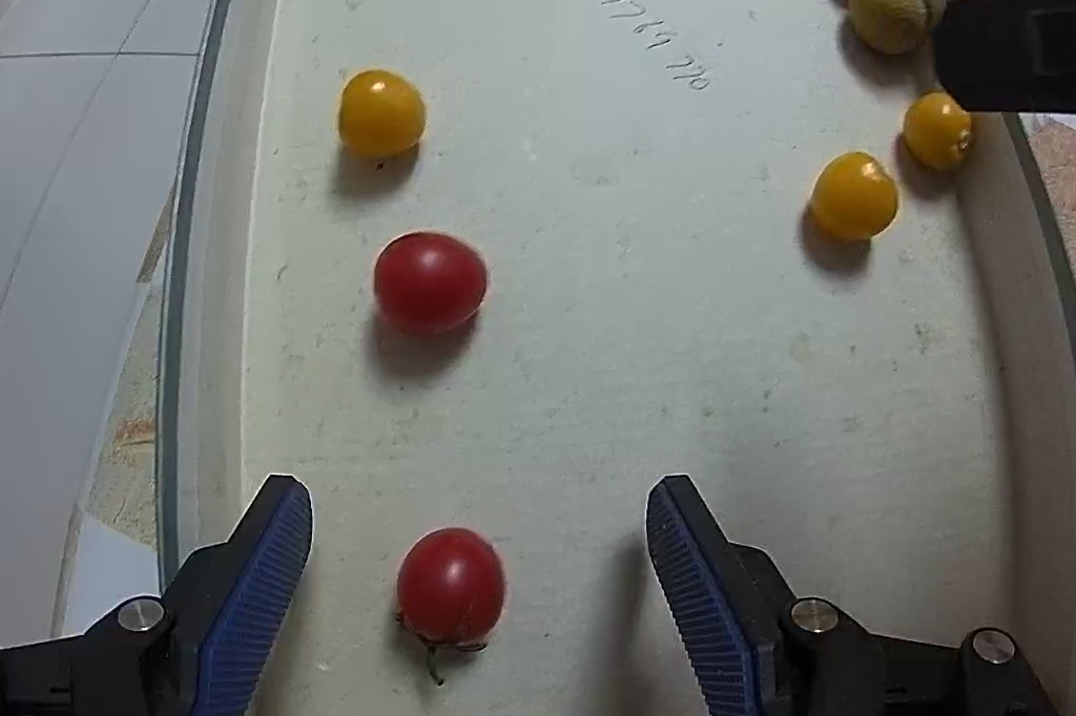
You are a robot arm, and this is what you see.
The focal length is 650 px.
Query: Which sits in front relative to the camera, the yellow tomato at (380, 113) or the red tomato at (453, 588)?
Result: It's the red tomato.
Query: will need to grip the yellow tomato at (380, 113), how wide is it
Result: Just about 2.1 centimetres.
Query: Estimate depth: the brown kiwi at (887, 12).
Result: Maybe 14.7 centimetres.
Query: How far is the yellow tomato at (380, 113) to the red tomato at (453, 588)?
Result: About 10.4 centimetres.
